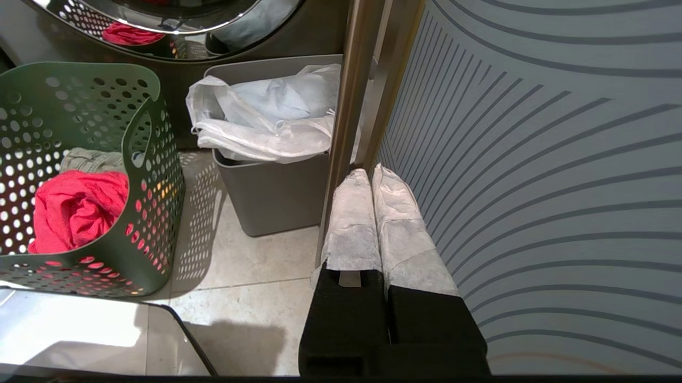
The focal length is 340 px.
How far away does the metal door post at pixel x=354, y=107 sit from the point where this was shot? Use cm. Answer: 31.3 cm
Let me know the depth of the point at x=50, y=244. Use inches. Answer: 23.9 in
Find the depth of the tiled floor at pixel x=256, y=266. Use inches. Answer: 29.9 in
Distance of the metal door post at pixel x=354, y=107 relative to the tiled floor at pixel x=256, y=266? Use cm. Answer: 54.7 cm
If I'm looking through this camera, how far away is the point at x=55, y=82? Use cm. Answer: 63.8 cm
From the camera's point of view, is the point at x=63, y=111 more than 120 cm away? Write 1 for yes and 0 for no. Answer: 0
